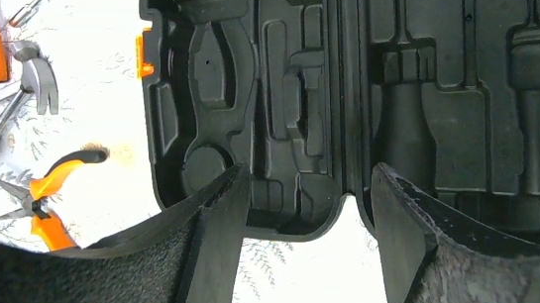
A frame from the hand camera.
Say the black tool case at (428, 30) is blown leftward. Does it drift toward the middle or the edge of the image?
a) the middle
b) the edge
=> a)
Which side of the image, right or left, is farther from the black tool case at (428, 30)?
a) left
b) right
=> a)
